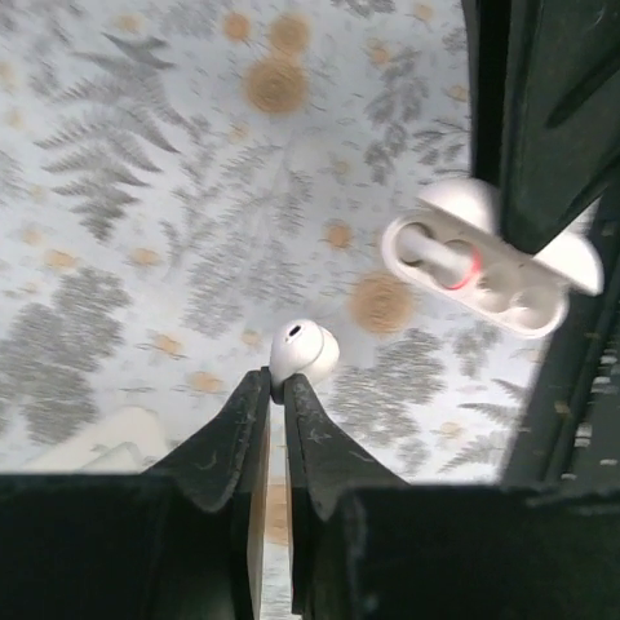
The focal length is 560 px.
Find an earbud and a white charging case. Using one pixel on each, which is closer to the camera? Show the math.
Earbud: pixel (306, 345), depth: about 13.6 cm
White charging case: pixel (516, 291), depth: about 18.5 cm
Depths: 13.6 < 18.5
Closer to the camera: earbud
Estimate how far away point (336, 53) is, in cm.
39.7
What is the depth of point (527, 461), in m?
0.350
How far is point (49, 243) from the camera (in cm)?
37.9
